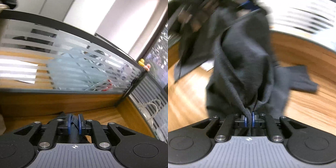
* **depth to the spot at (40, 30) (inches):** 7.4
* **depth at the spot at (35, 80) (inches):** 11.1
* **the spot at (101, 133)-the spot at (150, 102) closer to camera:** spot at (101, 133)
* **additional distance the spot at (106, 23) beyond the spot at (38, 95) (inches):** 49.2
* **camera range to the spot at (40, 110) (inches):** 14.4
